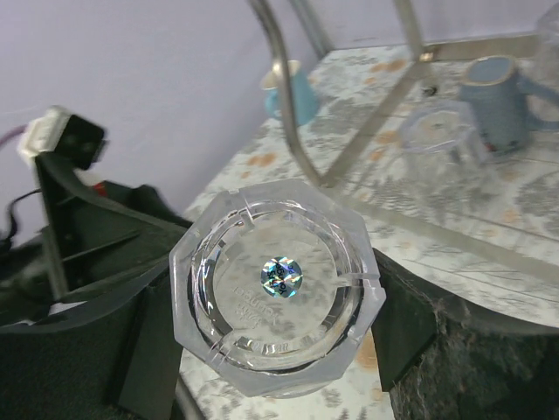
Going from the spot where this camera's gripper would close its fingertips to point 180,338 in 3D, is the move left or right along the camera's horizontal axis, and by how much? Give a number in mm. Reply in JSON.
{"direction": "left", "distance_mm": 28}

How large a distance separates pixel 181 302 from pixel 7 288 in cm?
24.1

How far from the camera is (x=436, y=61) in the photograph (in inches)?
19.97

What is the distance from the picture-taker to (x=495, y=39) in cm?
42.9

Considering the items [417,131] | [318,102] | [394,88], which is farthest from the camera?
[318,102]

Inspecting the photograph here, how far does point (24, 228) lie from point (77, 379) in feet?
2.244

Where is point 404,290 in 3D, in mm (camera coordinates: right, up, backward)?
(35, -22, -97)

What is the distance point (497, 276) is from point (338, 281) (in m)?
0.305

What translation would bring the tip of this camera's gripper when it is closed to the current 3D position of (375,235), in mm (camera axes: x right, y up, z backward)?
(118, -9, -285)

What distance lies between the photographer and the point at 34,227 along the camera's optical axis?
607 mm

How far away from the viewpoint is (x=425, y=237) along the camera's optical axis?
1.301 ft

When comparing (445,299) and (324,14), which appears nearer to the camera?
(445,299)

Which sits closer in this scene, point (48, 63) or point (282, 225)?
point (282, 225)

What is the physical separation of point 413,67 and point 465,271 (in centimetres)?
31.6

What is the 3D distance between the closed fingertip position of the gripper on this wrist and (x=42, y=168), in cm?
18.1

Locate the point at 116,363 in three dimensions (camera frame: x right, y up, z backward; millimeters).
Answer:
(-37, -33, -75)

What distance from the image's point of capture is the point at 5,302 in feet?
0.849

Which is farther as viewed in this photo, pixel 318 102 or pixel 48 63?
pixel 318 102

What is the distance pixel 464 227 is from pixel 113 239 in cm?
35.1

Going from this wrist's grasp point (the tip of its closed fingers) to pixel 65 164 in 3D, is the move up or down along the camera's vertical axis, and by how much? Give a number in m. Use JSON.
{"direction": "up", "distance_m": 0.053}

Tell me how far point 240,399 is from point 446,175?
329 millimetres

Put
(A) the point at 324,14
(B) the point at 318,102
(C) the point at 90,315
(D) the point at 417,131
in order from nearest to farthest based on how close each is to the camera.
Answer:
(C) the point at 90,315
(D) the point at 417,131
(B) the point at 318,102
(A) the point at 324,14

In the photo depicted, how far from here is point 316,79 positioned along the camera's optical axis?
780 mm

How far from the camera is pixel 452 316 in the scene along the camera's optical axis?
0.076 metres

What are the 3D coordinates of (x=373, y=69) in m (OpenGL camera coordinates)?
(0.181, 0.288, -0.680)

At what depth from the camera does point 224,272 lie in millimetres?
101

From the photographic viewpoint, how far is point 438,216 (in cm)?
40.5
